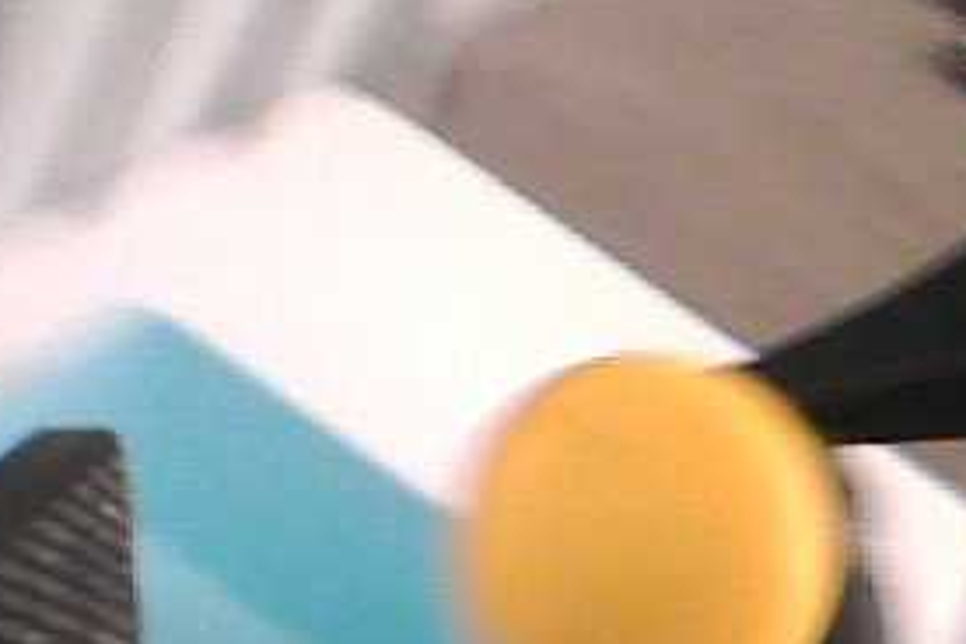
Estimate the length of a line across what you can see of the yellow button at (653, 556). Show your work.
True size: about 3.5 cm
Opposite edges: (470, 495), (832, 616)
Size in the image = sqrt((832 - 470)^2 + (616 - 495)^2) = 382 px
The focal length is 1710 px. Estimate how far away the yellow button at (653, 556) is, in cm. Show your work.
Depth = focal length * true size / size in the image = 1710 * 3.5 / 382 = 15.7 cm
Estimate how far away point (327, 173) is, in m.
0.996
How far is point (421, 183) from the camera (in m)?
1.038
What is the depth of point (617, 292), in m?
1.035
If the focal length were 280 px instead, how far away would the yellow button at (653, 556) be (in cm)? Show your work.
Depth = focal length * true size / size in the image = 280 * 3.5 / 382 = 2.6 cm
